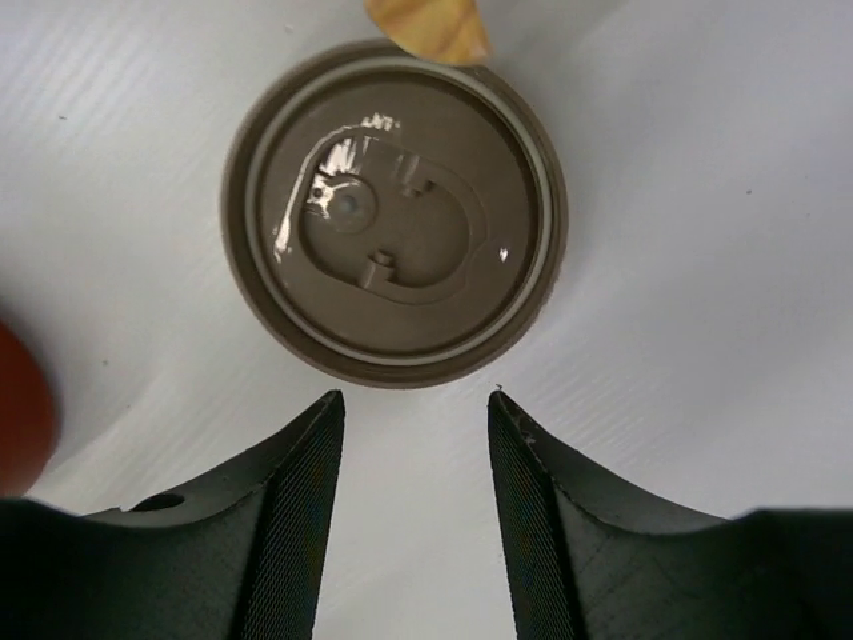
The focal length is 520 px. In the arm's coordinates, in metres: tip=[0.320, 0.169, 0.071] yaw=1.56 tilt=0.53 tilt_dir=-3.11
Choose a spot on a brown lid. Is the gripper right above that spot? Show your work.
Brown lid: at (395, 199)
Spot straight below the gripper: (418, 338)
Gap right in the image: about -0.009 m
Gap up in the image: about 0.050 m
Image right, in the arm's axes = (cos(yaw), sin(yaw)) = (cos(1.56), sin(1.56)) = (0.011, 1.000)
Image up, in the arm's axes = (-sin(yaw), cos(yaw)) = (-1.000, 0.011)
Move = gap right * image right + gap up * image up = -0.009 * (0.011, 1.000) + 0.050 * (-1.000, 0.011) = (-0.050, -0.008) m
New position = tip + move = (0.320, 0.169) + (-0.050, -0.008) = (0.270, 0.161) m
Length of the move = sqrt((-0.050)^2 + (-0.008)^2) = 0.051 m
Lined up (within 0.02 m)? 0.051 >= 0.02, so no
